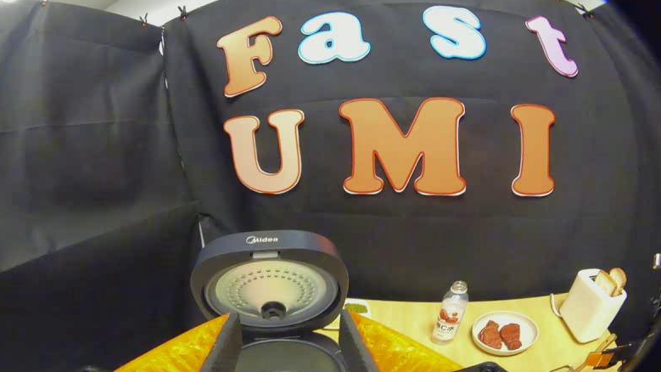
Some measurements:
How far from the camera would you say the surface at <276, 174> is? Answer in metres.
Close to 0.901 metres.

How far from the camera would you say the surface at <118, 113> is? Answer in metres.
Close to 0.707 metres.

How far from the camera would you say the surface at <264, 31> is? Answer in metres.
Close to 0.828 metres.

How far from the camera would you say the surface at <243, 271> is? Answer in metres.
Close to 0.332 metres.

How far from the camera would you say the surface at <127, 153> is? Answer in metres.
Close to 0.739 metres.

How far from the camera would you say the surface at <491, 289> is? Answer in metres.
Close to 0.668 metres.

